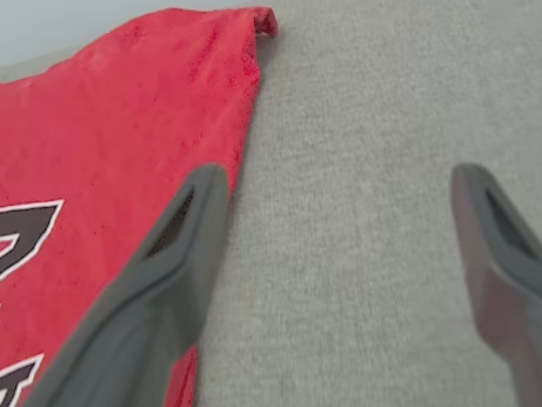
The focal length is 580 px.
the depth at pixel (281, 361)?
about 8.0 inches
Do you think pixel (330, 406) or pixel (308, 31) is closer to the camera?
pixel (330, 406)
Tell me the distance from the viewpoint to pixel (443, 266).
about 8.1 inches
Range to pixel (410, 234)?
about 8.6 inches
